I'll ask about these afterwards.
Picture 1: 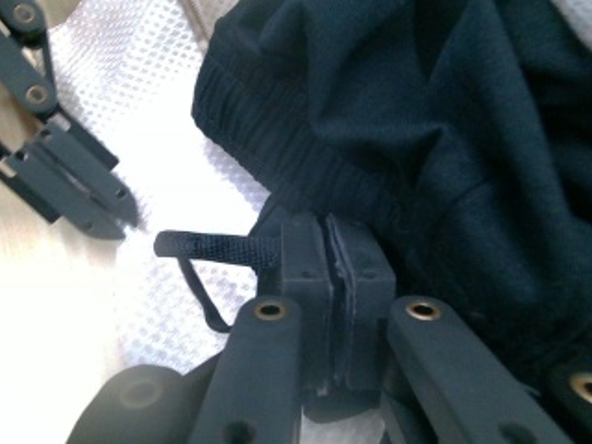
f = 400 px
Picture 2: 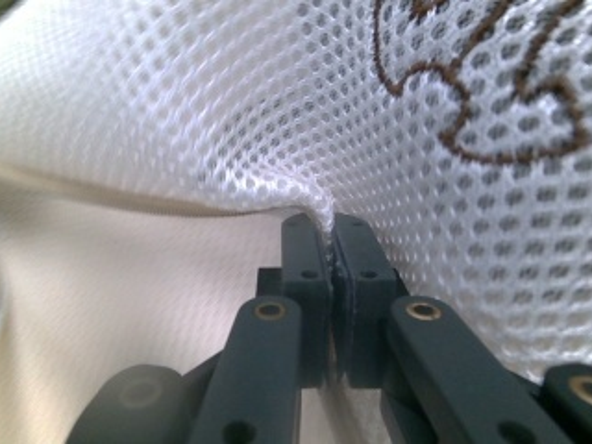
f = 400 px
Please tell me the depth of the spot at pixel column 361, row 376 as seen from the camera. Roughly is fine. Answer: 8 cm
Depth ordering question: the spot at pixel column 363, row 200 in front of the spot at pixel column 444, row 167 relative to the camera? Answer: no
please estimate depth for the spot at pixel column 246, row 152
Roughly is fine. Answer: 12 cm
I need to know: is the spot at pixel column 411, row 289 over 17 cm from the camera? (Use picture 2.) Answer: no
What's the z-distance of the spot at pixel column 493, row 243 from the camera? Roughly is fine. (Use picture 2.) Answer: 8 cm
